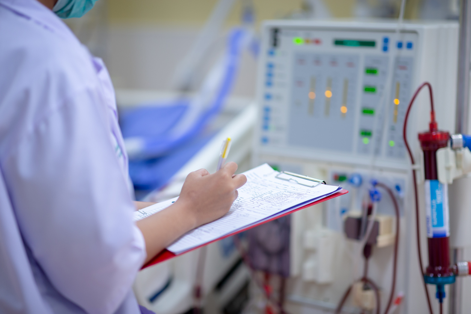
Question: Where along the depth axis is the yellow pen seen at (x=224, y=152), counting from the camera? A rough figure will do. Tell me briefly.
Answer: Roughly 932 mm.

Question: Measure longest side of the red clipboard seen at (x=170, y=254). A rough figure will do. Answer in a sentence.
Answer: That's around 273 mm.

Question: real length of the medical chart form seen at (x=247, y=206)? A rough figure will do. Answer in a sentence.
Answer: It's 277 mm long.

